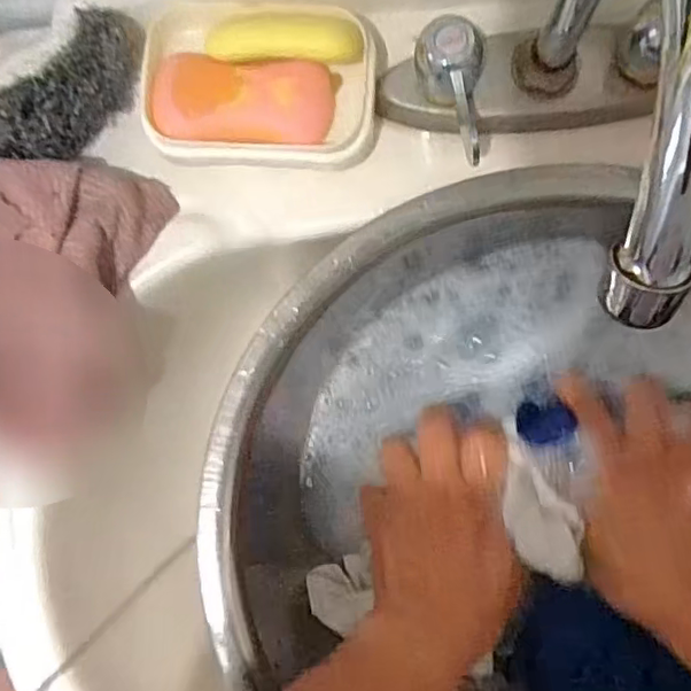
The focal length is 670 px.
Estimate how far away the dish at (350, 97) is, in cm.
34.4
